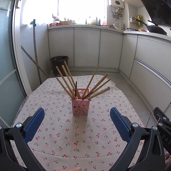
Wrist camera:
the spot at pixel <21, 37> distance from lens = 0.414 metres
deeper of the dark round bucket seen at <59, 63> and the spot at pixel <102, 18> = the spot at pixel <102, 18>
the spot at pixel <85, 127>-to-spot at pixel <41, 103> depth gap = 0.087 metres
